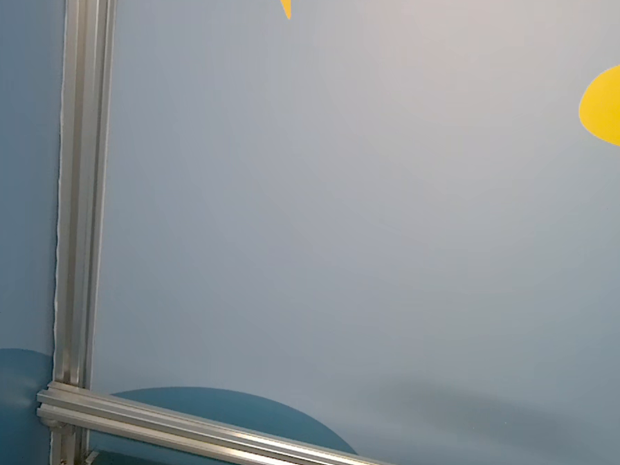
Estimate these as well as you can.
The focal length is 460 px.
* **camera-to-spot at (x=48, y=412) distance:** 51.6 cm
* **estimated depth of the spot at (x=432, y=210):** 50.3 cm
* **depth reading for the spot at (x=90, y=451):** 56.5 cm
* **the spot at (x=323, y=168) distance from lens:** 50.5 cm
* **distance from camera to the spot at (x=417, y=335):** 53.3 cm
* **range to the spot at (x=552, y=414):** 54.1 cm
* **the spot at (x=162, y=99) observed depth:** 50.7 cm
